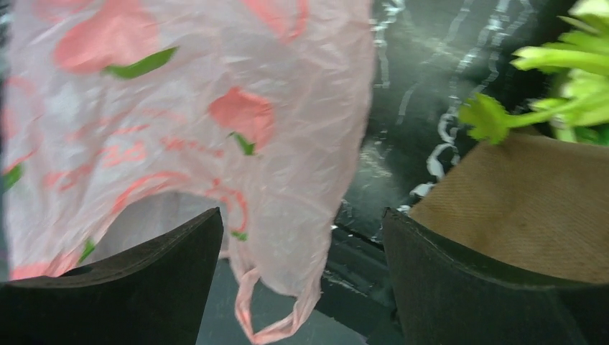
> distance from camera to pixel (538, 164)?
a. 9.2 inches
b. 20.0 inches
a. 9.2 inches
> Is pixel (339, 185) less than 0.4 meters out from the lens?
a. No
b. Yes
b. Yes
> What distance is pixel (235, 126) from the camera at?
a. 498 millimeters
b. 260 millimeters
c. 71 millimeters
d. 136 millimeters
b. 260 millimeters
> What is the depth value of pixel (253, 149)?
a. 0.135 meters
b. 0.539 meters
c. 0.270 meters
c. 0.270 meters
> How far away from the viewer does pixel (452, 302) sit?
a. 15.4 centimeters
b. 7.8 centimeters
b. 7.8 centimeters
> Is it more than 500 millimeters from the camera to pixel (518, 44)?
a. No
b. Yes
a. No
